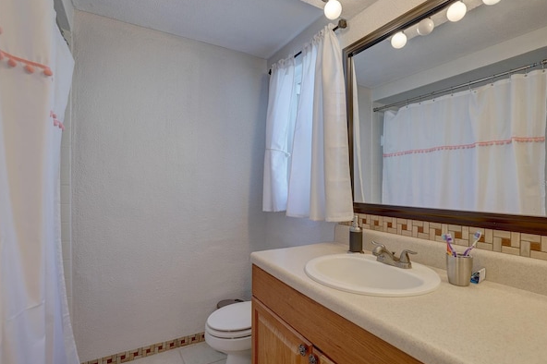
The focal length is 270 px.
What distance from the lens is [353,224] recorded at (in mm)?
1308

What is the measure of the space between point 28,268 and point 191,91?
1488mm

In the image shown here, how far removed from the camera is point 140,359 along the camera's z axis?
1809mm

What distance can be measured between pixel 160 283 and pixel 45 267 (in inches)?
37.9

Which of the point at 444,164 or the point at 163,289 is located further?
the point at 163,289

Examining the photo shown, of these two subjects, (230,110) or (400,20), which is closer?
(400,20)

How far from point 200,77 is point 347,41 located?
1107 mm

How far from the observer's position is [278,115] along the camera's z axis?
1916 millimetres

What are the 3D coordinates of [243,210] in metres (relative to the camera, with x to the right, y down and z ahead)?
(-0.25, 0.23, 2.20)

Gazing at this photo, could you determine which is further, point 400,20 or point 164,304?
point 164,304

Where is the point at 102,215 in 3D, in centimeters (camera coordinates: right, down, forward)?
(-111, 22, 174)

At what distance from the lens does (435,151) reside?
1.14 m

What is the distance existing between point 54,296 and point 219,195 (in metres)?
1.14

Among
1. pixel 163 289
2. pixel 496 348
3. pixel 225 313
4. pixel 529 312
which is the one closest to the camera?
pixel 496 348

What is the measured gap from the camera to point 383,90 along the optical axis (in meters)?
1.36

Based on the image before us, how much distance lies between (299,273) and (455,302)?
484 millimetres

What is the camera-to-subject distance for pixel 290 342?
0.98 meters

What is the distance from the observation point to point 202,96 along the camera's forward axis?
2.03m

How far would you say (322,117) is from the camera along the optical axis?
4.76 ft

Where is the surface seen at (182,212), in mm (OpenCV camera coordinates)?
(-667, 221, 1967)

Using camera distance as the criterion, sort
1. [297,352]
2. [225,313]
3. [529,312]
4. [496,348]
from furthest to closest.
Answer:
1. [225,313]
2. [297,352]
3. [529,312]
4. [496,348]

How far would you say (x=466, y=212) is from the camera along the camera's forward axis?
99cm

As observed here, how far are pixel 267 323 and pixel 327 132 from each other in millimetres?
966
